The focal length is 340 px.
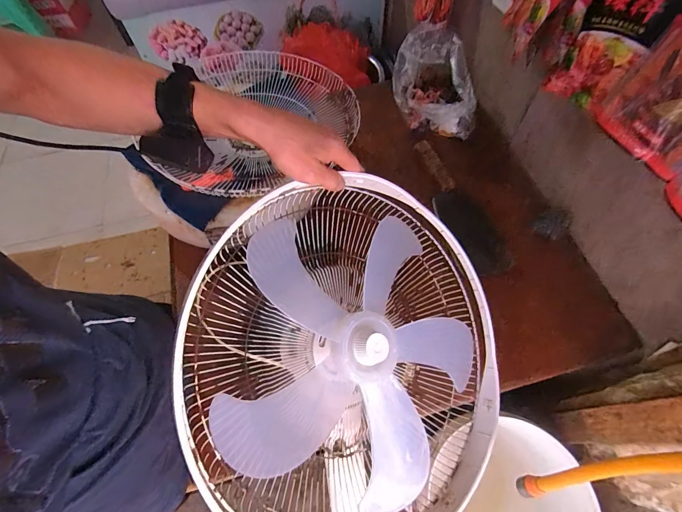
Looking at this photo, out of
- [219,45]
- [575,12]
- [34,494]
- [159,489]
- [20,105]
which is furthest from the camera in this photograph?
[219,45]

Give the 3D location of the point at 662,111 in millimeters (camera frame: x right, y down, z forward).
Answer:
(398, -179, 428)

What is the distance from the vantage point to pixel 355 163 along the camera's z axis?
1.412ft

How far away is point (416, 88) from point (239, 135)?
2.097ft

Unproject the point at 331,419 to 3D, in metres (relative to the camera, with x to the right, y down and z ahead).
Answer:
(-0.013, 0.219, 0.458)

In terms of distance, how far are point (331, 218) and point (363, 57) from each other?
2.905 ft

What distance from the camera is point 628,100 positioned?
1.482 feet

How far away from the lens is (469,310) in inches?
22.20

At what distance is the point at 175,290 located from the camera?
27.02 inches

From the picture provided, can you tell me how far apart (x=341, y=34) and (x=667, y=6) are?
36.19 inches

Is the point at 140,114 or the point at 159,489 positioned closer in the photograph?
the point at 140,114

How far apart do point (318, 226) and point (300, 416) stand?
10.17 inches

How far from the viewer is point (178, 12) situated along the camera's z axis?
117.7cm

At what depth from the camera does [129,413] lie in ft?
1.293

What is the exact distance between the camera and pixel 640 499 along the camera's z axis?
575 mm

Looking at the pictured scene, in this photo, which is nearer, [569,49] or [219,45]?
[569,49]

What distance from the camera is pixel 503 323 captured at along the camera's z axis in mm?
631

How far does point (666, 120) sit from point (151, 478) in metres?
0.782

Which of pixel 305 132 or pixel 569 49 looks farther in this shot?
pixel 569 49

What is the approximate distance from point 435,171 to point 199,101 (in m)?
0.557

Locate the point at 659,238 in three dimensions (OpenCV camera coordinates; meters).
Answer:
(0.508, -0.028, 0.554)

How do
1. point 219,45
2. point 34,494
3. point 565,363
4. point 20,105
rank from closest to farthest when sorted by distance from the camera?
point 34,494, point 20,105, point 565,363, point 219,45

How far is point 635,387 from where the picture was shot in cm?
53.7
